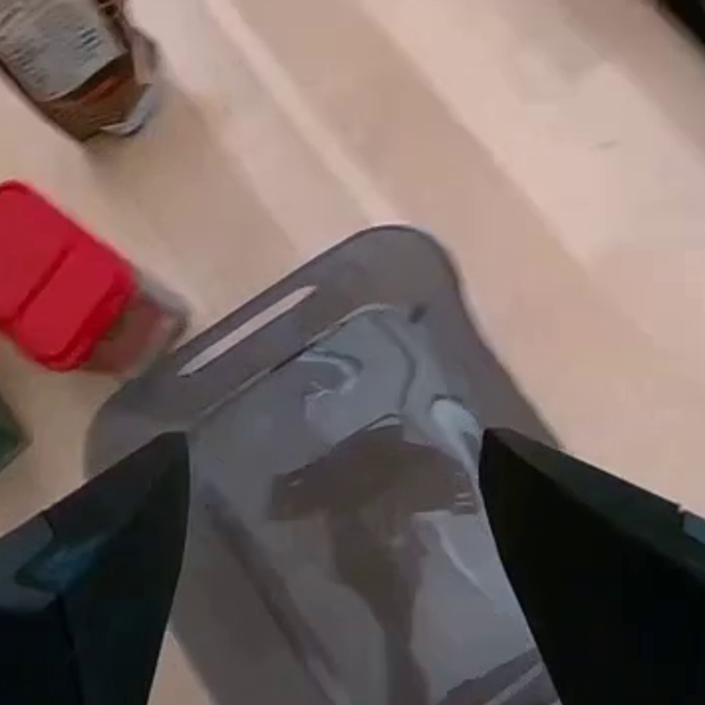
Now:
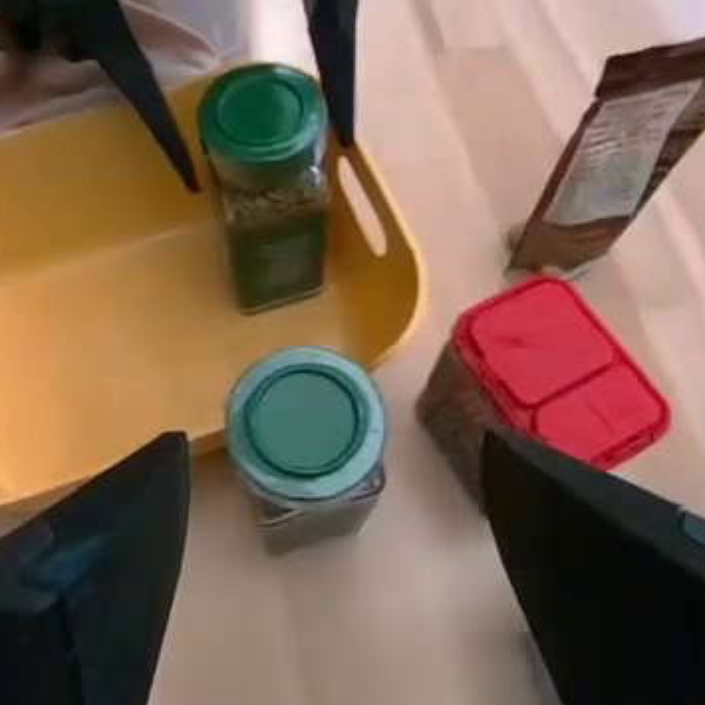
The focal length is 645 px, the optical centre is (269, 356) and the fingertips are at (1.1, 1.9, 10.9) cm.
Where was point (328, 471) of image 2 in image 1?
out of view
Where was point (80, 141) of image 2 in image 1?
out of view
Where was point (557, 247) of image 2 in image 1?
[89, 111]
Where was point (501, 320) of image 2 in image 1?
out of view
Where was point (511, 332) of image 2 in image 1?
out of view
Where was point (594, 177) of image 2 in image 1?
[41, 48]
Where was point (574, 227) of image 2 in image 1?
[75, 92]
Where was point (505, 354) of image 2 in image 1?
out of view
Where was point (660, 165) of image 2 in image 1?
[102, 2]
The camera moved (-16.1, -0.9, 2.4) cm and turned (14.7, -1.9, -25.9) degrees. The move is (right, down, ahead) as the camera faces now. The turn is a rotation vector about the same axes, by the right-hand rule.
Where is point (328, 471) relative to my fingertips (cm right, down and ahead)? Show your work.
Match in image 1: out of view, so can't triangulate
Depth ≈ 17.0 cm
Right of the camera = (x − centre x) × depth / focal length = (328 − 269) × 17.0 / 645 = 1.6 cm
Down from the camera = (y − centre y) × depth / focal length = (471 − 356) × 17.0 / 645 = 3.0 cm
Offset = (right, down, depth) − fingertips = (1.6, 3.0, 17.0) − (1.1, 1.9, 10.9) = (0.5, 1.1, 6.1) cm
Between the fingers? no
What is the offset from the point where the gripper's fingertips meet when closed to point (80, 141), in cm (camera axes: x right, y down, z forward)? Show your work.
Match in image 1: out of view, so can't triangulate
Depth ≈ 26.2 cm
Right of the camera = (x − centre x) × depth / focal length = (80 − 269) × 26.2 / 645 = -7.7 cm
Down from the camera = (y − centre y) × depth / focal length = (141 − 356) × 26.2 / 645 = -8.7 cm
Offset = (right, down, depth) − fingertips = (-7.7, -8.7, 26.2) − (1.1, 1.9, 10.9) = (-8.8, -10.6, 15.3) cm
Between the fingers? no
